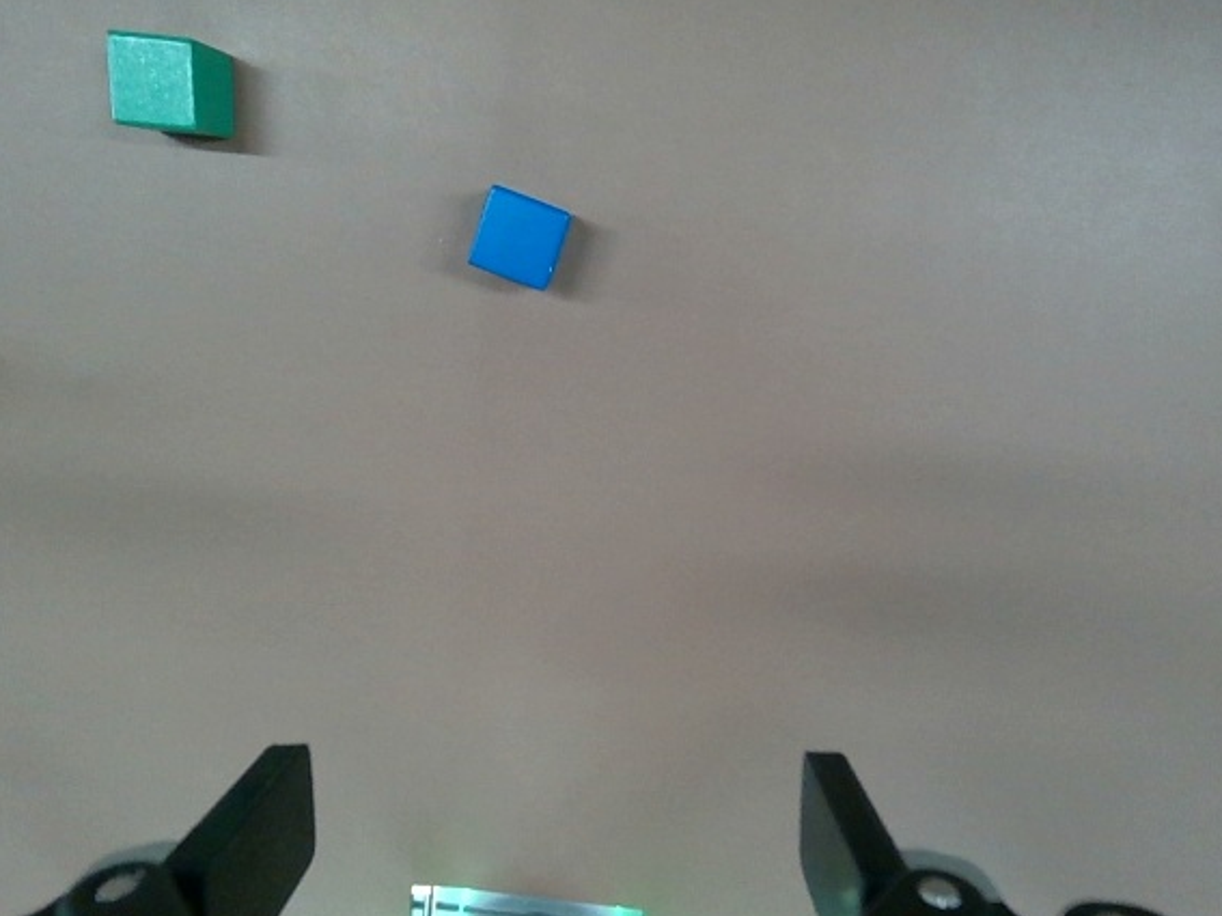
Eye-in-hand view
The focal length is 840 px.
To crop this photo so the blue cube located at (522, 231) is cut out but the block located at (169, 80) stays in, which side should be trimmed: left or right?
right
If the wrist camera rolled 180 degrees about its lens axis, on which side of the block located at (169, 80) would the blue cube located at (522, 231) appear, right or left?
left
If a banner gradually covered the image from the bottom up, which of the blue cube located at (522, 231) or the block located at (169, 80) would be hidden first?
the blue cube
